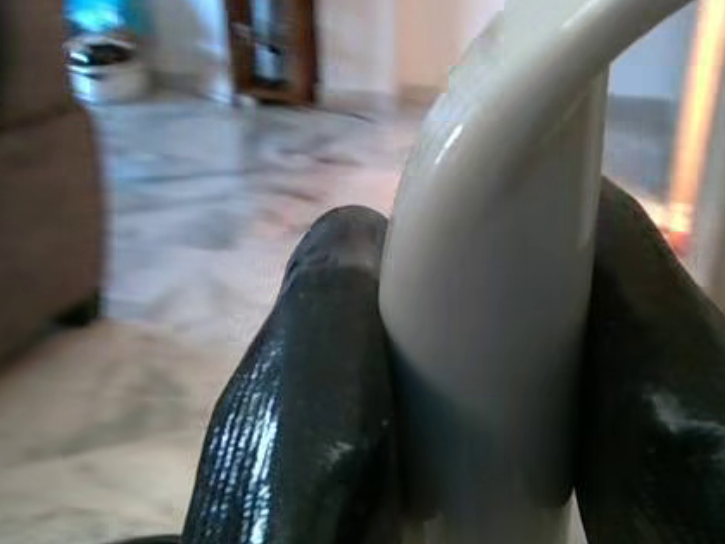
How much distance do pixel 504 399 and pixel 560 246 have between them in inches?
0.63

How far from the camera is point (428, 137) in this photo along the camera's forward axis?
0.201 ft

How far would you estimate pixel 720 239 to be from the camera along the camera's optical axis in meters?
0.900

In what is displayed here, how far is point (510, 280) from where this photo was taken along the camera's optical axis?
0.060m

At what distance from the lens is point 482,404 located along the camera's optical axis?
6.6cm

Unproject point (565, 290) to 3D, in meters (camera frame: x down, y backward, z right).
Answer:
(0.002, -0.062, 0.018)

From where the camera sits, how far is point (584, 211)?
0.198 feet

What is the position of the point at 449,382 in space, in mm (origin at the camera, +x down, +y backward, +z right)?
(10, -65, 8)

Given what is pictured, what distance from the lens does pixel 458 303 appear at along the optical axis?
0.061 metres

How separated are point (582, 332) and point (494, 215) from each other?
17 millimetres

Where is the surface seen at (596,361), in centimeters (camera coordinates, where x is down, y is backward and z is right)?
(0.8, -6.5, 2.2)

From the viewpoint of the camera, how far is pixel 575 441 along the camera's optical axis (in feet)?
0.235

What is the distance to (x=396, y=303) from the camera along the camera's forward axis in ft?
0.212

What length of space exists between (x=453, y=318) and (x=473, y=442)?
0.014 metres

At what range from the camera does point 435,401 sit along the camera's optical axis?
6.7 cm

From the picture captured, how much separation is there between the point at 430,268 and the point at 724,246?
3.154ft
